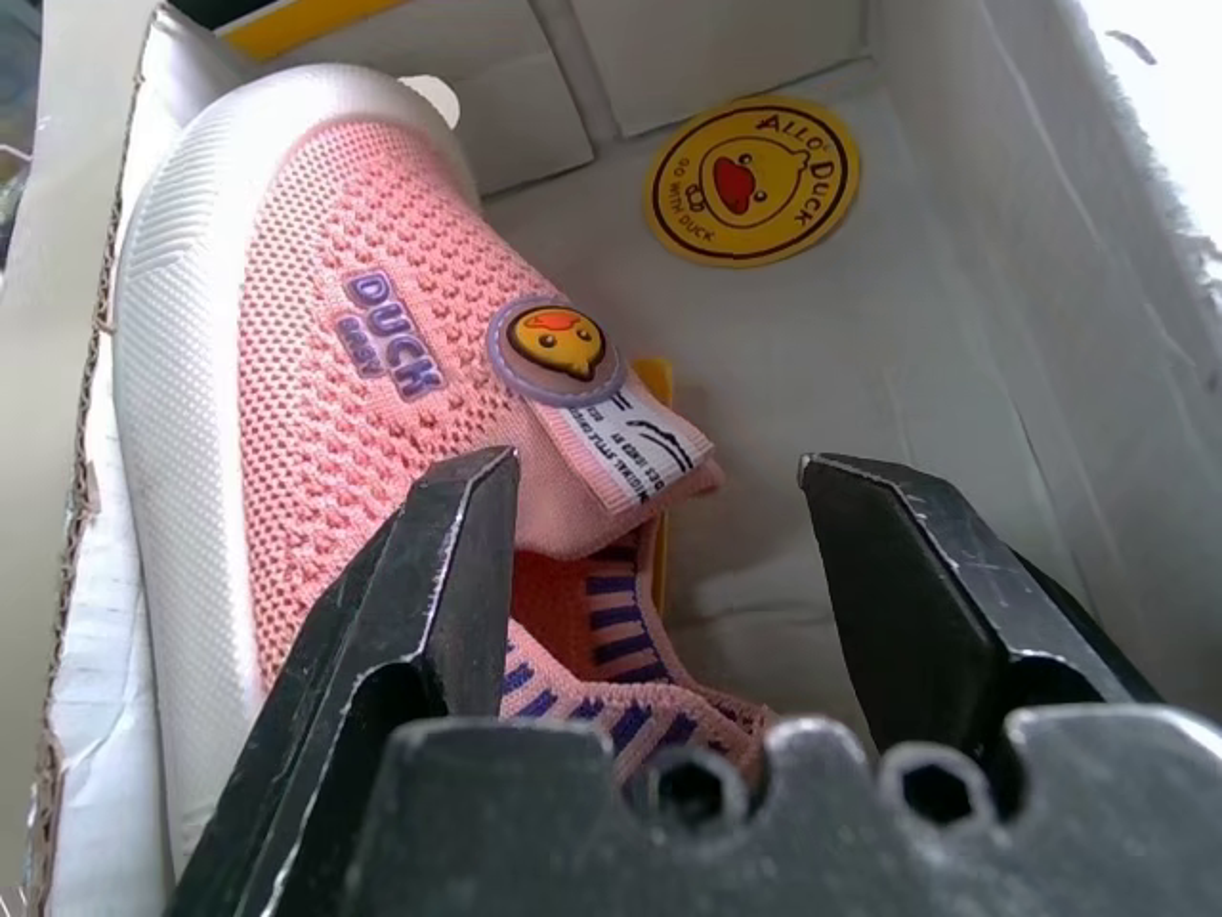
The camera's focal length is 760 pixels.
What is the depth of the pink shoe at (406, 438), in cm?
11.0
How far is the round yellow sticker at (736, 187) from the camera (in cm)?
16.3
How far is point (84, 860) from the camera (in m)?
0.085
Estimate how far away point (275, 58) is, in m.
0.148
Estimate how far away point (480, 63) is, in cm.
15.7
